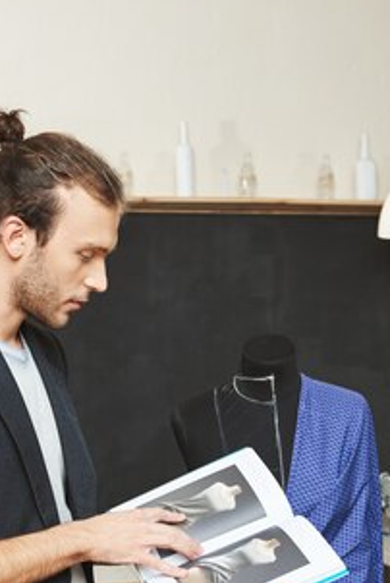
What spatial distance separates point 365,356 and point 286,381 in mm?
2772

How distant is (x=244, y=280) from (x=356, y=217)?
58 cm

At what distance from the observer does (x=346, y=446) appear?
197cm

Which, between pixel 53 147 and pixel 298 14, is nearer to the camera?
pixel 53 147

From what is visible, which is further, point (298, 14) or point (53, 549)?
point (298, 14)

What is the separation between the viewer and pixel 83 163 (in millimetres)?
1583

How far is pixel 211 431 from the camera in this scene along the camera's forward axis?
7.03ft

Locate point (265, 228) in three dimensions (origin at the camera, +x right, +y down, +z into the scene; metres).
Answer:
(0.30, -0.26, 4.76)

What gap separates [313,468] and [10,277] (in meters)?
0.69

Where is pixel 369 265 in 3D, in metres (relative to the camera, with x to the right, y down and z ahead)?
(0.76, -0.11, 4.86)

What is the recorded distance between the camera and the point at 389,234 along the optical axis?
413 cm

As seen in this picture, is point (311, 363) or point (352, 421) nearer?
point (352, 421)

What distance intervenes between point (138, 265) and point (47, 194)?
3.06 metres

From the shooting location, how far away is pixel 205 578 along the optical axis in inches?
59.7

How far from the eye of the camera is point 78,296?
5.25 feet

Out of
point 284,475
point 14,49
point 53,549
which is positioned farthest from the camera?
point 14,49

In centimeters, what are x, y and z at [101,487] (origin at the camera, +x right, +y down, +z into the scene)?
(-39, 82, 452)

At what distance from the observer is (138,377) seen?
4.60m

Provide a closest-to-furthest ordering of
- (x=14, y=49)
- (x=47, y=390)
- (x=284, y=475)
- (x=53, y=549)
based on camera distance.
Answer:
(x=53, y=549) < (x=47, y=390) < (x=284, y=475) < (x=14, y=49)

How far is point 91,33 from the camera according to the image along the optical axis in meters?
4.63

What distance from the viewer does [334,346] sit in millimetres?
4794

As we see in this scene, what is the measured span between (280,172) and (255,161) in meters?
0.12

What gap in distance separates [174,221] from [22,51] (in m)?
0.92
